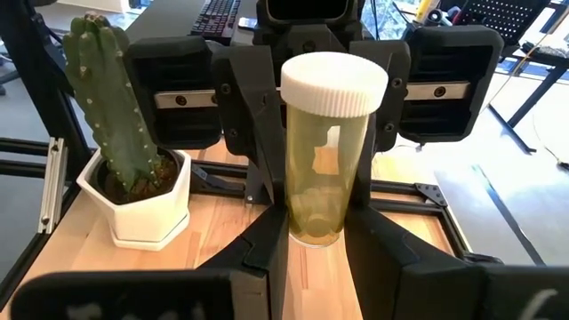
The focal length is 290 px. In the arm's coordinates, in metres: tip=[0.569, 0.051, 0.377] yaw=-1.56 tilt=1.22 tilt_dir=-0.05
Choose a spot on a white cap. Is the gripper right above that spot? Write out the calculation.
White cap: at (332, 81)
Spot straight below the gripper: (317, 209)
Offset right in the image ≈ -0.010 m (measured parallel to the ground, though from here the point appears right of the landing spot)
Offset up in the image ≈ -0.006 m (measured parallel to the ground, though from here the point appears above the landing spot)
Image right, in the arm's axes = (cos(yaw), sin(yaw)) = (cos(-1.56), sin(-1.56)) = (0.011, -1.000)
Image up, in the arm's axes = (-sin(yaw), cos(yaw)) = (1.000, 0.011)
Move = offset right · image right + offset up · image up = -0.010 · (0.011, -1.000) + (-0.006) · (1.000, 0.011) = (-0.006, 0.010) m
Target = tip + move = (0.569, 0.051) + (-0.006, 0.010) = (0.563, 0.061) m
Length of the move = √((-0.006)² + 0.010²) = 0.012 m
Lined up (within 0.02 m)? 0.012 < 0.02, so yes
